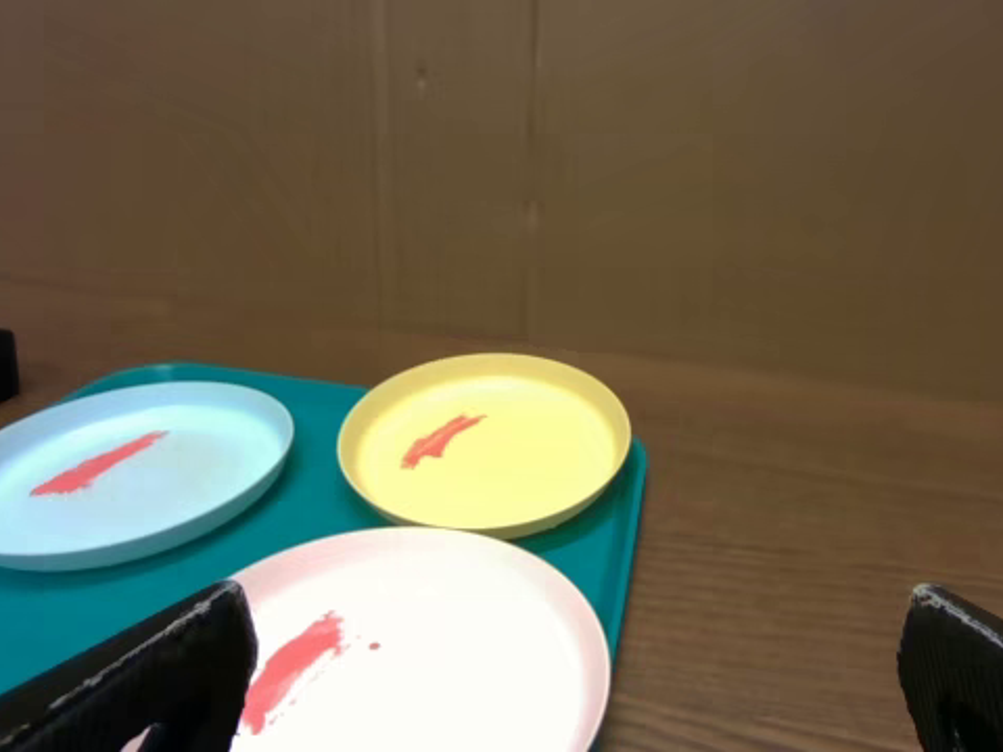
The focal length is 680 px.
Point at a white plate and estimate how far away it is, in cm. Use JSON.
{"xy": [423, 640], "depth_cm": 30.5}
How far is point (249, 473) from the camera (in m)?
0.42
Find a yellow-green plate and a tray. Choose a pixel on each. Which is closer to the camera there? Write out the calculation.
Yellow-green plate: at (485, 441), depth ≈ 45.6 cm
Tray: at (621, 548), depth ≈ 37.5 cm
Compare the depths: 37.5 < 45.6
Answer: tray
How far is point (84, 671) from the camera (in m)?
0.07
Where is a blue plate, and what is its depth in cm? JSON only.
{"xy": [109, 471], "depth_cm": 41.8}
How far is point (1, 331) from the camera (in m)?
0.50
